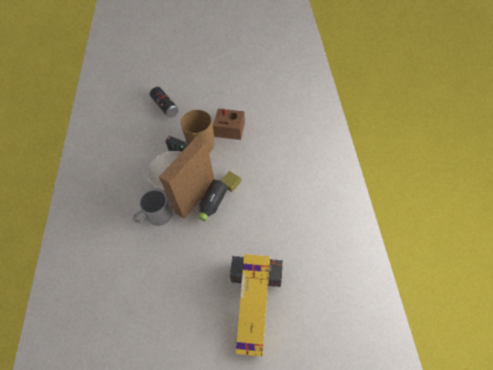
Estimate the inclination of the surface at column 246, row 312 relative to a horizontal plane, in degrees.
19°
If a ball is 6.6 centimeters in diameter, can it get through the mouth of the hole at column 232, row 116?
No
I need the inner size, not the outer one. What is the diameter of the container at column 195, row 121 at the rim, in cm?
9.8 centimeters
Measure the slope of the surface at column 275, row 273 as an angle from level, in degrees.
0°
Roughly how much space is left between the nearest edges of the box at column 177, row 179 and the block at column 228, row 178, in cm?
2.1 centimeters
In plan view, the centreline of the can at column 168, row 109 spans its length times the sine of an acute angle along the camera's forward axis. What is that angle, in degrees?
53°
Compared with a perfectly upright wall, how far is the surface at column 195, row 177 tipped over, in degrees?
0°
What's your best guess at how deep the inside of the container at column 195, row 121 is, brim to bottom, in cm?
11.9 centimeters
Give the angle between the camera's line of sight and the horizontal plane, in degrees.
58°
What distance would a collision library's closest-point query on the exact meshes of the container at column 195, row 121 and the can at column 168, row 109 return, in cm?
12.3 centimeters
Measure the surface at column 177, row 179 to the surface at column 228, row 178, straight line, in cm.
23.2 centimeters
